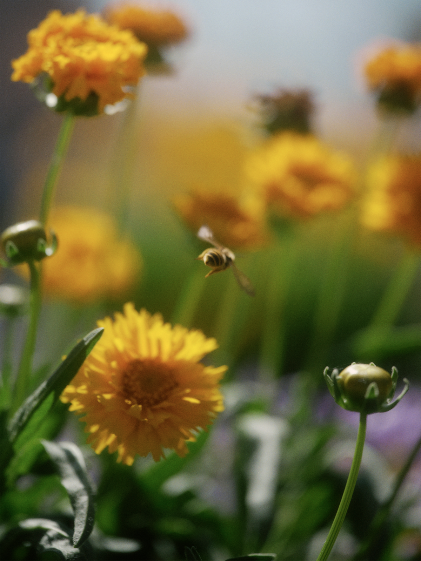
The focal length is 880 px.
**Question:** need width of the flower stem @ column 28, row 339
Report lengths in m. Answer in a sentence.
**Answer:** Width-wise, the flower stem @ column 28, row 339 comes in at 0.004 m.

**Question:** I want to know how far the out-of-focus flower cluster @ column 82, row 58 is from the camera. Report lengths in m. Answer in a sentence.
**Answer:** Relative to the camera, the out-of-focus flower cluster @ column 82, row 58 sits at a depth of 0.293 m.

